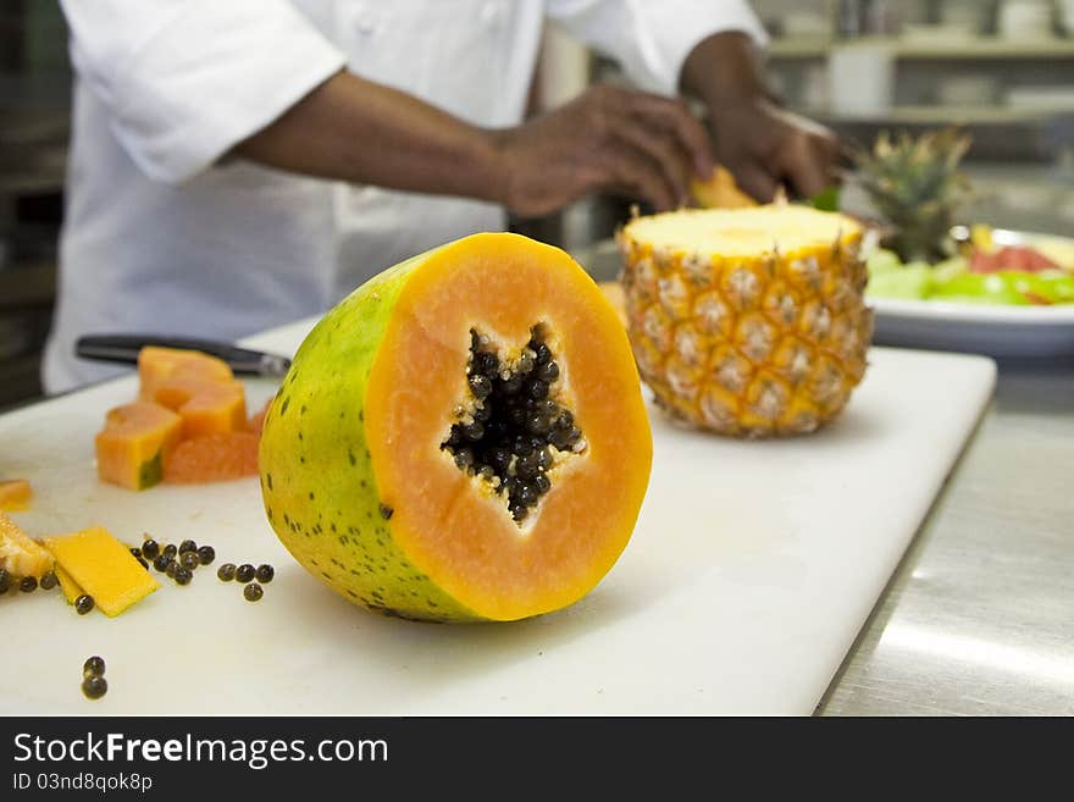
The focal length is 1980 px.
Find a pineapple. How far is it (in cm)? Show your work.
Pixel: (748, 315)
Edges: (624, 261), (863, 364)
Apparent size = √((863 - 624)² + (364 - 261)²) = 260 px
True size ≈ 12.6 cm
Depth = focal length × true size / apparent size = 1980 × 12.6 / 260 = 96.0 cm
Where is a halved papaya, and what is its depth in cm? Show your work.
Pixel: (461, 438)
Edges: (315, 574), (604, 299)
Apparent size = √((604 - 315)² + (574 - 299)²) = 399 px
True size ≈ 14.9 cm
Depth = focal length × true size / apparent size = 1980 × 14.9 / 399 = 73.9 cm
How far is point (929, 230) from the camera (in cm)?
138.2
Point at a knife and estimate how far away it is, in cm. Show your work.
Pixel: (209, 347)
Edges: (77, 342), (289, 361)
Apparent size = √((289 - 77)² + (361 - 342)²) = 213 px
True size ≈ 11.8 cm
Depth = focal length × true size / apparent size = 1980 × 11.8 / 213 = 109.7 cm
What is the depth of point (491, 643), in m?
0.749
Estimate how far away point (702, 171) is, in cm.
132.3
